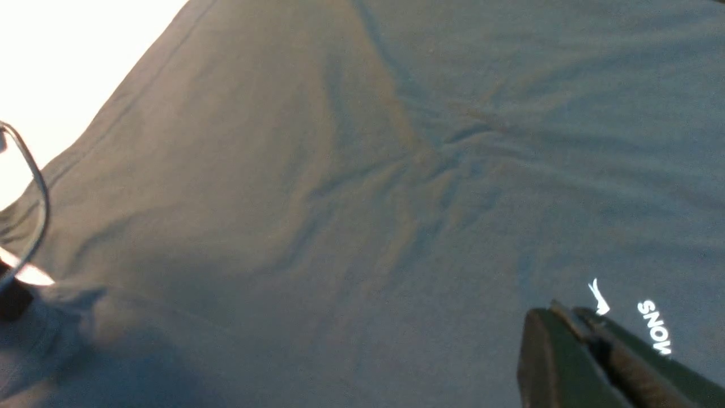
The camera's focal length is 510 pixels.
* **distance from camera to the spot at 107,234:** 41.9 cm.
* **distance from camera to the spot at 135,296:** 38.9 cm.
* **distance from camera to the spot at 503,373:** 31.2 cm.
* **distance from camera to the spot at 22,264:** 42.5 cm.
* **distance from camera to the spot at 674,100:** 37.1 cm.
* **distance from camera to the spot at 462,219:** 36.3 cm.
